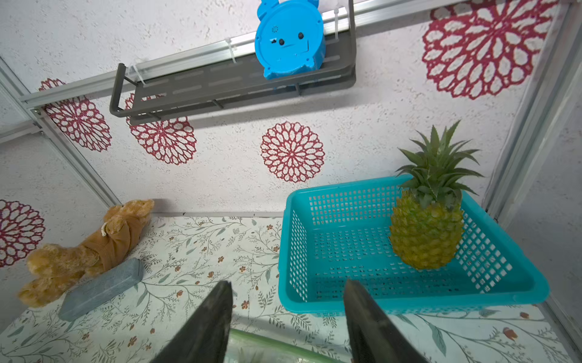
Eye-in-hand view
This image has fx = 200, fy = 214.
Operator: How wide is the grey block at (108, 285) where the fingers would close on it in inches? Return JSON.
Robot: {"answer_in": 2.7}
